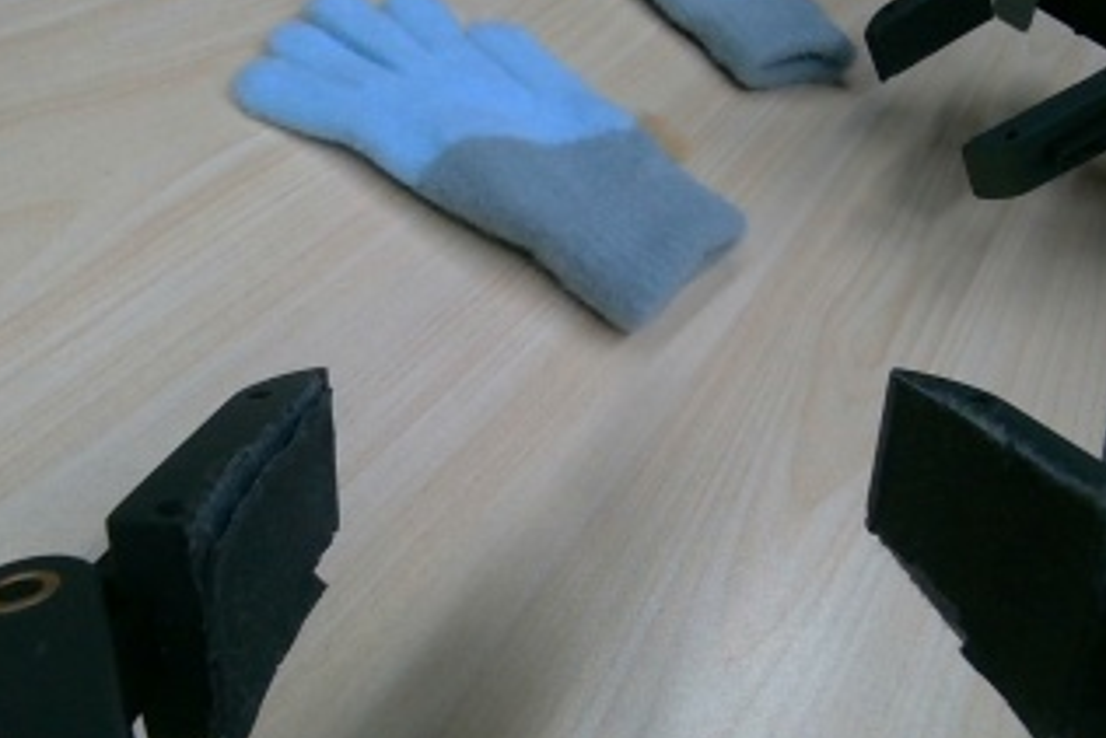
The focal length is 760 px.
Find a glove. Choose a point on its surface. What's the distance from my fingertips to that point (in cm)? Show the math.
Where the fingertips would meet: at (604, 418), depth: about 11.4 cm
Glove: at (449, 99), depth: about 20.3 cm
Forward = object depth - fingertip depth = 20.3 - 11.4 = 8.9 cm
Right of the fingertips: about -3.4 cm
Down from the fingertips: about -7.9 cm
Distance = sqrt(forward^2 + right^2 + down^2) = sqrt(8.9^2 + (-3.4)^2 + (-7.9)^2) = 12.4 cm
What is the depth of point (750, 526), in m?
0.167
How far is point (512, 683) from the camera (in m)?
0.136
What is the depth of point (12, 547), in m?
0.126
